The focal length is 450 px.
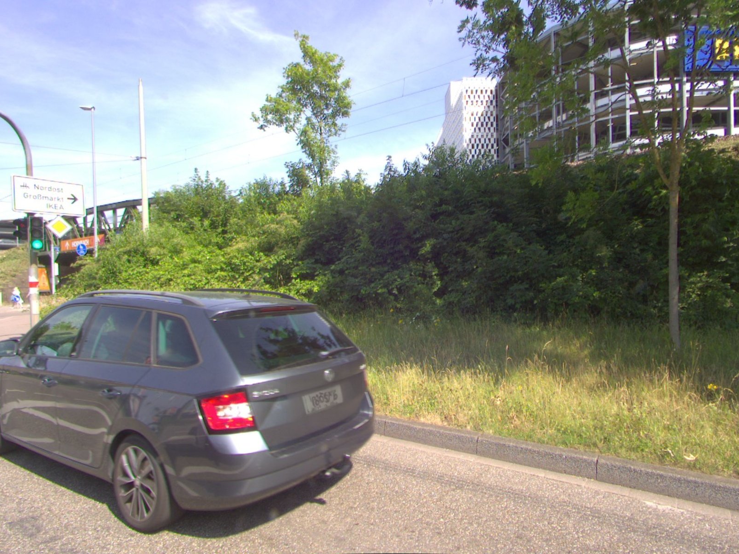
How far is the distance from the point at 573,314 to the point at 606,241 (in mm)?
2441

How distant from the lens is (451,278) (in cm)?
1111

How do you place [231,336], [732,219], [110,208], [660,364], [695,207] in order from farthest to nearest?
1. [110,208]
2. [695,207]
3. [732,219]
4. [660,364]
5. [231,336]

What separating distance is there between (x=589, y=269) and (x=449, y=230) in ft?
11.3

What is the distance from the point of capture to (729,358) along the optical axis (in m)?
6.48

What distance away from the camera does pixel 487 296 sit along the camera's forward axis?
33.0ft

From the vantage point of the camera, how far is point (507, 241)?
1120cm

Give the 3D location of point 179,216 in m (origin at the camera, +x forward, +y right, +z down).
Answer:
(26.98, -11.01, -3.37)

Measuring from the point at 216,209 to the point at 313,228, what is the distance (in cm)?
1089

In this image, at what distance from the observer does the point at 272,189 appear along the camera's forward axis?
22.7 metres

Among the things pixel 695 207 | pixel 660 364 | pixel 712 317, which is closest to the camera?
pixel 660 364

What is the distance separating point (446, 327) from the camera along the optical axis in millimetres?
9589

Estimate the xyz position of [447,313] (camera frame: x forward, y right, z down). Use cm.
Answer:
(1036, 181, 81)

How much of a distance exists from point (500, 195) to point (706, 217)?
5.23 metres

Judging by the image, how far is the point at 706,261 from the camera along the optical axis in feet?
32.4

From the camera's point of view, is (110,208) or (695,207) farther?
(110,208)

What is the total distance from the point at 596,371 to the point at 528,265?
4985 millimetres

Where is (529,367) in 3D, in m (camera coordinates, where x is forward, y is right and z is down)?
(6.59, 2.37, 1.29)

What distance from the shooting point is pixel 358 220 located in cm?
1296

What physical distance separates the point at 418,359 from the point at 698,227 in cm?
818

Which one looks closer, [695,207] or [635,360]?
[635,360]

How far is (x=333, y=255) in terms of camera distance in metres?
13.2
